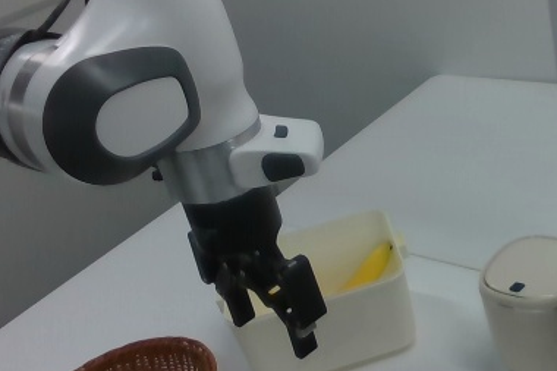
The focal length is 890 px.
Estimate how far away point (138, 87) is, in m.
0.59
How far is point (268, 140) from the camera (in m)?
0.69
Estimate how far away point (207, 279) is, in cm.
83.4
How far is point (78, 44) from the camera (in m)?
0.59
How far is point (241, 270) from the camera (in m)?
0.76
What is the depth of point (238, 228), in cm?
71.9
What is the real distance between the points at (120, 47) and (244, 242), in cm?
19.2
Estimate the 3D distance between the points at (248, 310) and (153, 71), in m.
0.31
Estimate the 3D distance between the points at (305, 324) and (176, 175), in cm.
16.2
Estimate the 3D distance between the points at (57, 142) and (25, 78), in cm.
5.4
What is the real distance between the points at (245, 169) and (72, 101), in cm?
15.0
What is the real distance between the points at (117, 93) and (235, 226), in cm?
16.7
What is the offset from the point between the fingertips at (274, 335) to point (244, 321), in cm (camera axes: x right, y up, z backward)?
-3.3, 1.0, -2.5
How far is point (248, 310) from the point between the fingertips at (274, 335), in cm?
4.4
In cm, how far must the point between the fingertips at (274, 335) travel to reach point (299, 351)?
5.2
